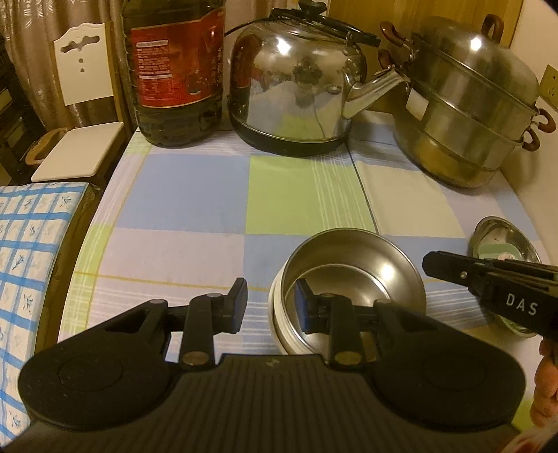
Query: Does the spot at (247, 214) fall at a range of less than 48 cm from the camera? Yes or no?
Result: Yes.
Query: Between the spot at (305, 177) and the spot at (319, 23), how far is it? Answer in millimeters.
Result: approx 260 mm
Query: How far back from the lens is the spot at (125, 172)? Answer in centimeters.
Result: Roughly 35.9 cm.
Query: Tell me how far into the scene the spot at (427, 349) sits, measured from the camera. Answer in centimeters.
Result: Somewhere near 5.7 cm.
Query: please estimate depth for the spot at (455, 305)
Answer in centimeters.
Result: The spot at (455, 305) sits about 26.6 cm away.
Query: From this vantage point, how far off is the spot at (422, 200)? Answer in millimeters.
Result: Its depth is about 379 mm.
